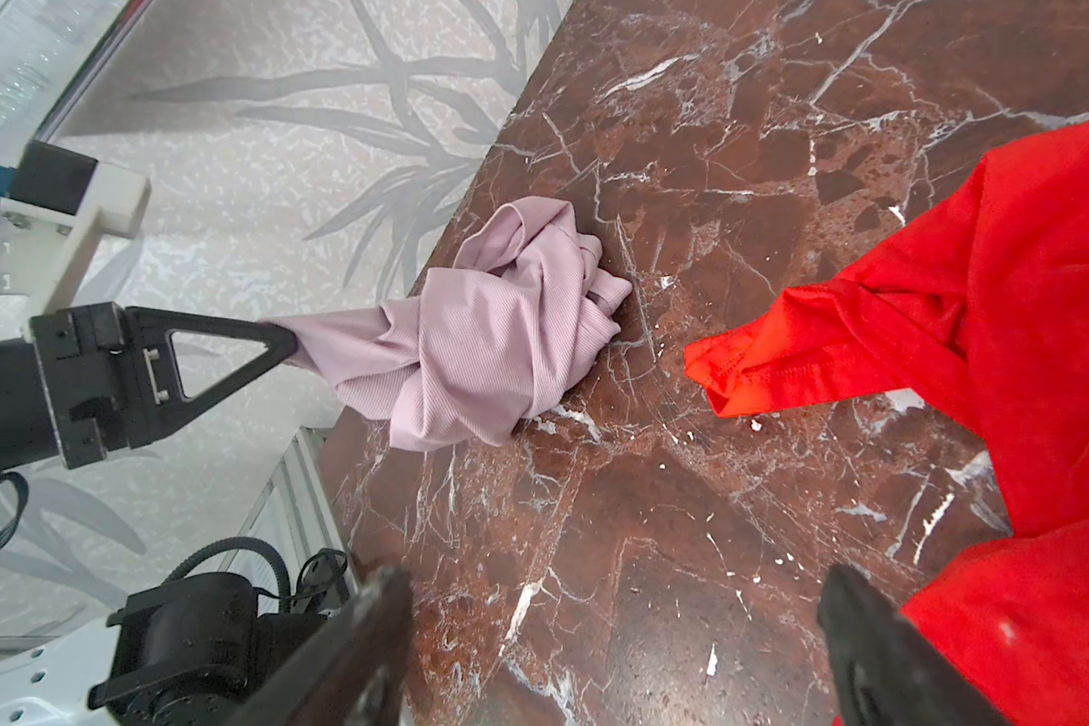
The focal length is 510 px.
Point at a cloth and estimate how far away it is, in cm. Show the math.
Position in the image: (470, 356)
Opposite edges: (343, 403), (607, 273)
Span in pixels = √((607 − 343)² + (403 − 273)²) = 294 px
Actual span ≈ 20.1 cm
Depth = focal length × actual span / span in pixels = 510 × 20.1 / 294 = 34.9 cm
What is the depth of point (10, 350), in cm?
23.7
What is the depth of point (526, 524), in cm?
36.8
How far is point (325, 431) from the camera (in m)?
0.69
